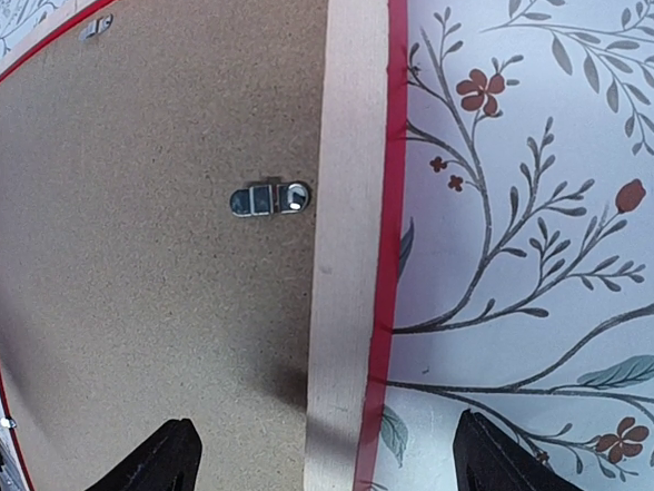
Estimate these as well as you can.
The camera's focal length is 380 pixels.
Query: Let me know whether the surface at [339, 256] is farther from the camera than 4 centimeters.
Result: Yes
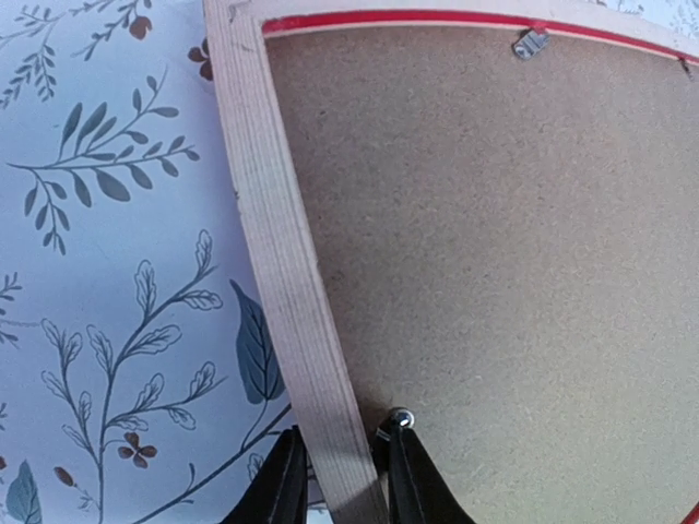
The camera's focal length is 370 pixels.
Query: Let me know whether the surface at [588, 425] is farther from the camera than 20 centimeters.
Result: No
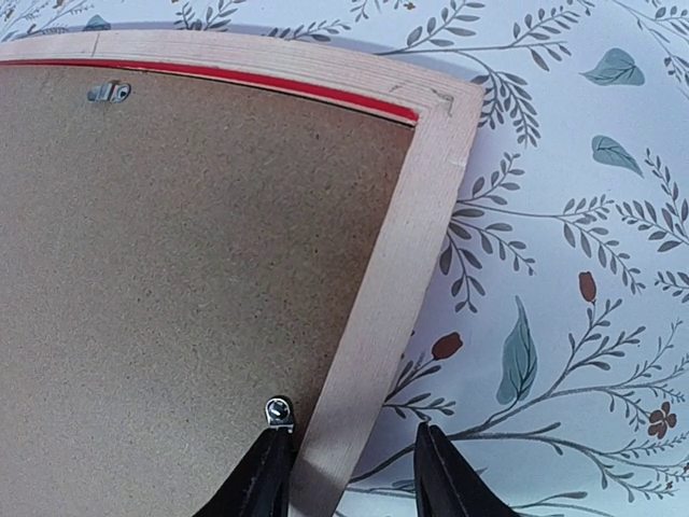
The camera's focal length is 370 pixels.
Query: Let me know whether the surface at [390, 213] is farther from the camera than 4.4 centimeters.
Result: Yes
